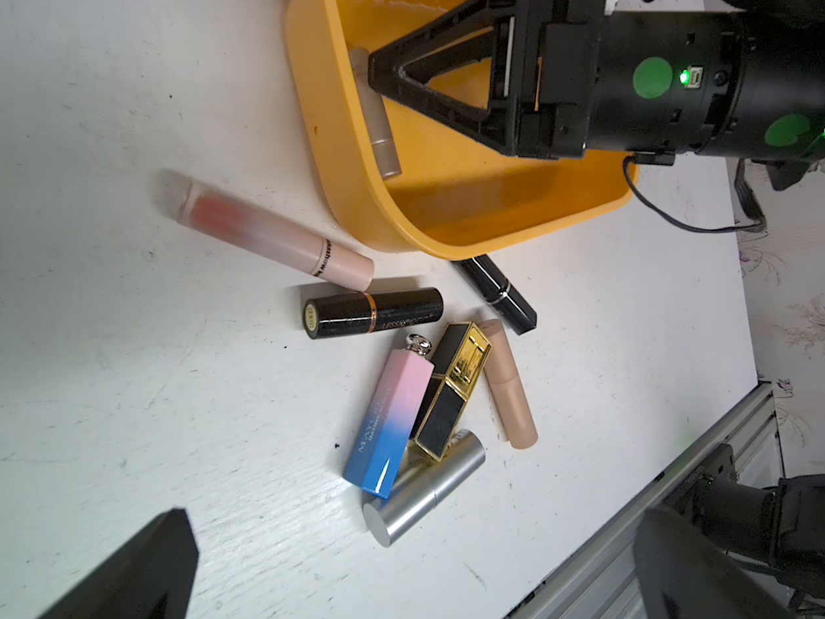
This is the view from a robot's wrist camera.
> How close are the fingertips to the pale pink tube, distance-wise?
14.7 centimetres
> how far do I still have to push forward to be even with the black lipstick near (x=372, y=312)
13.5 centimetres
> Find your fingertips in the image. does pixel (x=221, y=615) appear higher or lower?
lower
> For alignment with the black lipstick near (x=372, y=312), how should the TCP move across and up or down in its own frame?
left 2.9 centimetres, down 2.8 centimetres
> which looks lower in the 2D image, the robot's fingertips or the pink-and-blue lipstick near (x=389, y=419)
the robot's fingertips
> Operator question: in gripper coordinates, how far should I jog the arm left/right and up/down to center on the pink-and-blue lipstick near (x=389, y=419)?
left 2.0 centimetres, down 7.4 centimetres
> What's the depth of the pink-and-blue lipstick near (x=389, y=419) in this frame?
22.8 centimetres
